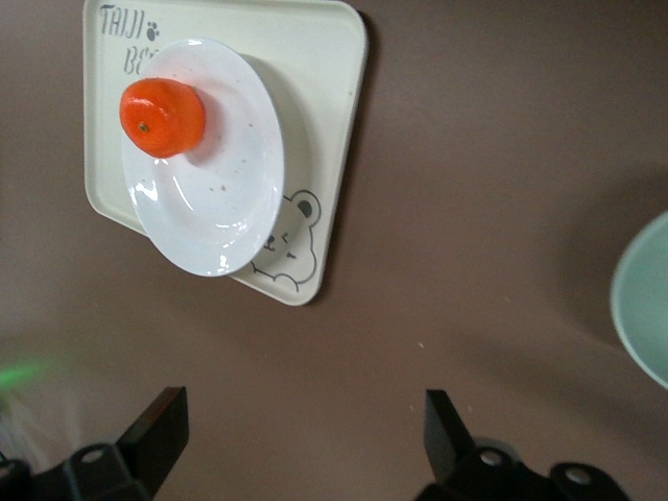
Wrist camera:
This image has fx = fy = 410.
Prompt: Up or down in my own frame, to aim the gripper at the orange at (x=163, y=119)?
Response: Up

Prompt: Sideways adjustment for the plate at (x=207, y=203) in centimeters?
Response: Left: 12.8 centimetres

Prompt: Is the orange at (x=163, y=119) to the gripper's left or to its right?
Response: Left

